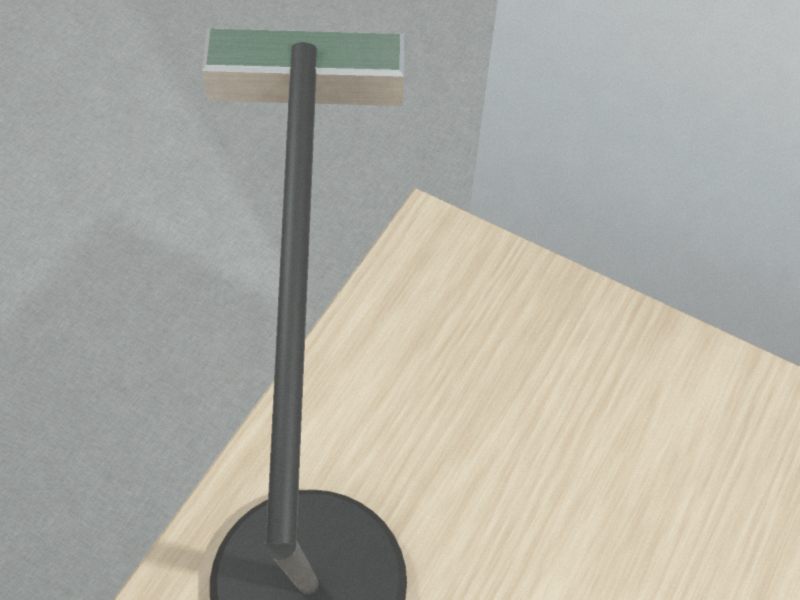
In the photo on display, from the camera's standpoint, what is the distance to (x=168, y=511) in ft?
5.503

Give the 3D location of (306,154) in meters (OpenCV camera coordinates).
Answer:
(-0.040, -0.063, 0.489)

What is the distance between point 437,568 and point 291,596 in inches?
3.51

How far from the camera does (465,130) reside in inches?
82.92

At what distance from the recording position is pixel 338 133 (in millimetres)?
2093

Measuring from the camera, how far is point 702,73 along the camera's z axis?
0.797 metres

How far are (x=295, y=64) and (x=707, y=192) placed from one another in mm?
474

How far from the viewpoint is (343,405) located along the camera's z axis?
729 mm

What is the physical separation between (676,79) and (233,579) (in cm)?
46.2

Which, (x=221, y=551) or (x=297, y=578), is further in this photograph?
(x=221, y=551)

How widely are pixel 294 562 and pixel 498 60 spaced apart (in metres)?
0.532

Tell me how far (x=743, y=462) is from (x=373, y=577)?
248 mm

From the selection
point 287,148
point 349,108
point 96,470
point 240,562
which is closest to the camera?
point 287,148

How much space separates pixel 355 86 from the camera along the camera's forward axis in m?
0.514

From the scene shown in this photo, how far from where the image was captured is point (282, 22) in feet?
7.373

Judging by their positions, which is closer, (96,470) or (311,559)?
(311,559)

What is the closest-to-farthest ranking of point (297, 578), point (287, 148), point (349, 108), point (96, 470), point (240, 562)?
1. point (287, 148)
2. point (297, 578)
3. point (240, 562)
4. point (96, 470)
5. point (349, 108)

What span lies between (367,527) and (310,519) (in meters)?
0.034

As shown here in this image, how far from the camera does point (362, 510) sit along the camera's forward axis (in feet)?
2.201

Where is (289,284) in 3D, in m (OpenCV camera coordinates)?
(-0.046, -0.006, 0.469)

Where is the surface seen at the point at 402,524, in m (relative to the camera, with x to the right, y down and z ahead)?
(0.002, 0.136, 0.686)

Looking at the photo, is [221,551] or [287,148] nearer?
[287,148]

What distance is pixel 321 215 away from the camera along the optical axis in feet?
6.520
